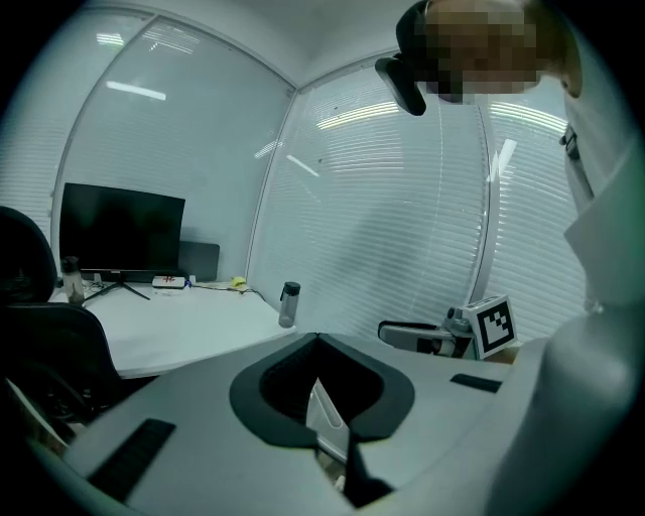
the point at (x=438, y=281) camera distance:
39.6 centimetres
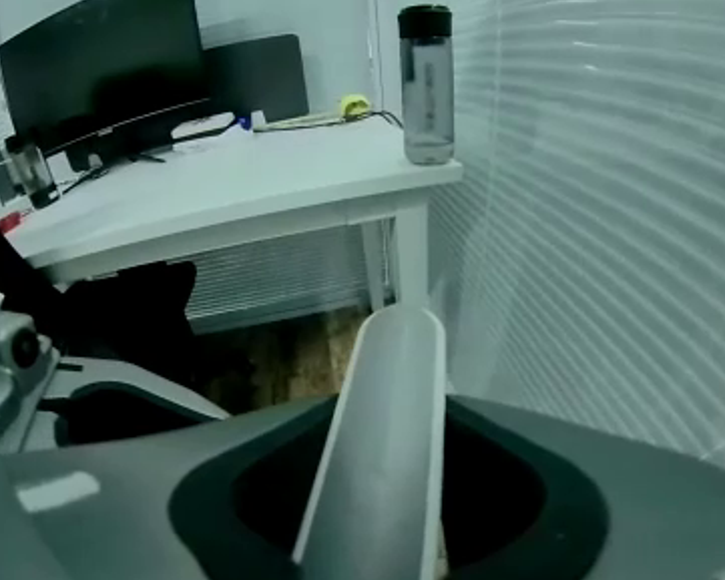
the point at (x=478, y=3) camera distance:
29.5 centimetres
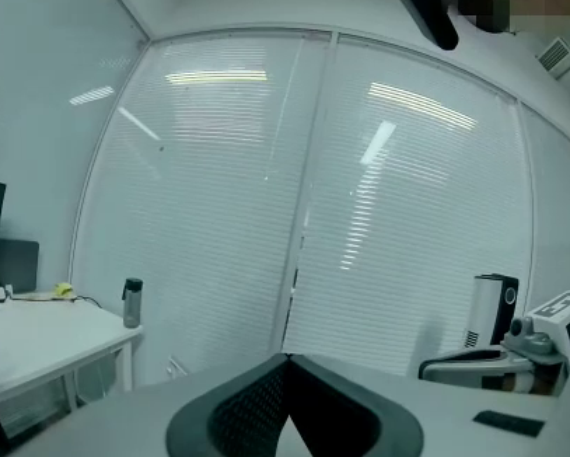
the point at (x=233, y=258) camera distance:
82.7 centimetres
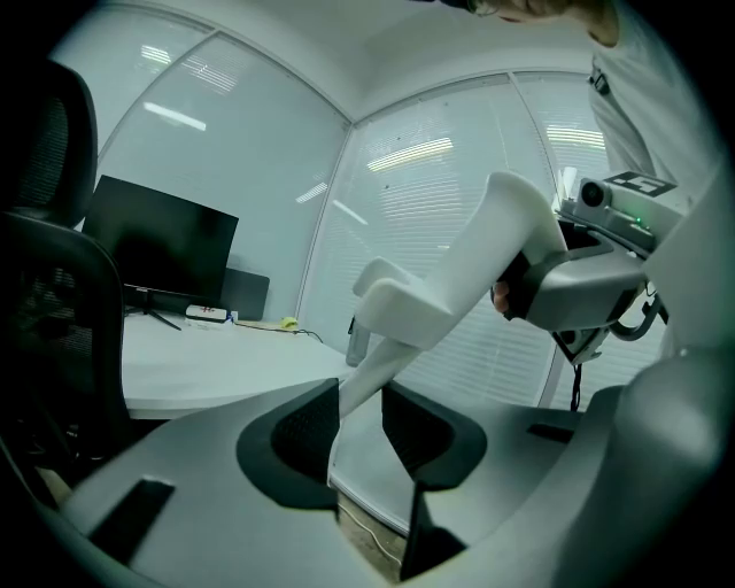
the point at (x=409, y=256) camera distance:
65.0 centimetres
